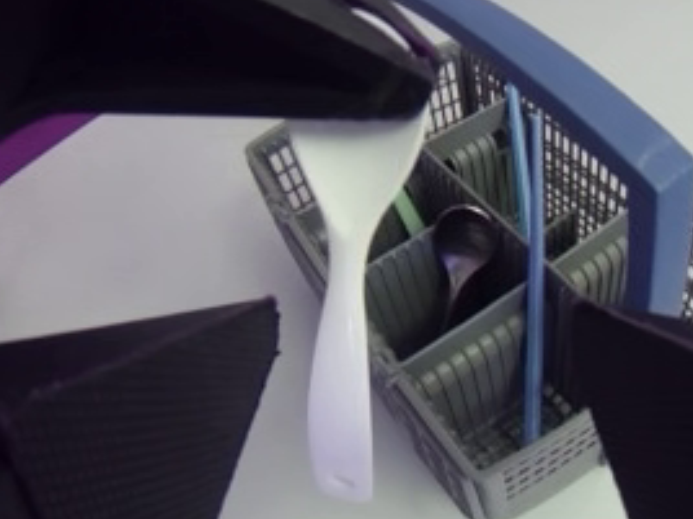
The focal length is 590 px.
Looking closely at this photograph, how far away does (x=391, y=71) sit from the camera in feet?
0.285

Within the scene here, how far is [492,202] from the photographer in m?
0.336

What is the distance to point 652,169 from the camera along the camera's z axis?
0.124 m

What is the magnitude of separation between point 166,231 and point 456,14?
0.360 meters

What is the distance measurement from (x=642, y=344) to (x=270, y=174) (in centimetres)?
25.0

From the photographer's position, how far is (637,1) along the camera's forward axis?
509 mm

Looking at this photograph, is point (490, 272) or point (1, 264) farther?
point (1, 264)

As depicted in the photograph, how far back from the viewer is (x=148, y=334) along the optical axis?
78 millimetres

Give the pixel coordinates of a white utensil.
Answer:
(345, 334)

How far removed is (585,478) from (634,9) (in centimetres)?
46.7

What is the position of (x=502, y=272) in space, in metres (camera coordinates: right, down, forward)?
(0.071, 0.007, 0.264)

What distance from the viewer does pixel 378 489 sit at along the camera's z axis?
0.303 m

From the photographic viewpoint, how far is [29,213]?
1.798 ft

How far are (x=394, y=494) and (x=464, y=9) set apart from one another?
243mm

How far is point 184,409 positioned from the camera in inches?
3.07

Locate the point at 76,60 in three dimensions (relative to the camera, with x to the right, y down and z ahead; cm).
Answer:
(-5.2, -3.5, 9.8)

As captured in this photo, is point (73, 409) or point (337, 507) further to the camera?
point (337, 507)

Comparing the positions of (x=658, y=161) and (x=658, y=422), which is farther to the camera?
(x=658, y=161)
